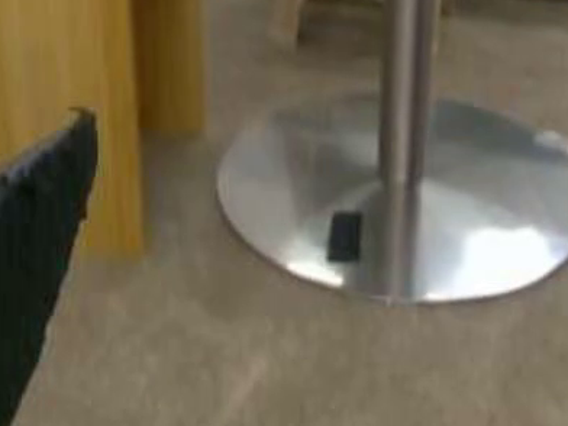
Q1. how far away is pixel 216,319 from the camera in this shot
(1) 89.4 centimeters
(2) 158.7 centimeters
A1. (1)

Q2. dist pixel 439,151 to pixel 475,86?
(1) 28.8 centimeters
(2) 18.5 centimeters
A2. (1)

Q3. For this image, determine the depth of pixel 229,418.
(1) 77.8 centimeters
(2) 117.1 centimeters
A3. (1)

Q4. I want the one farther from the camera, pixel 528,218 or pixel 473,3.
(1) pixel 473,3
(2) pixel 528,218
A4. (1)

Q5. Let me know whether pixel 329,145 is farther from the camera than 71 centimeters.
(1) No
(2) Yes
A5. (2)

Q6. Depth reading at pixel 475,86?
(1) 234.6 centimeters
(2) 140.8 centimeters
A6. (2)

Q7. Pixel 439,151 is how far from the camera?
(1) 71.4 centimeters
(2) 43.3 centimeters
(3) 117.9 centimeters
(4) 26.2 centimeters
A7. (3)

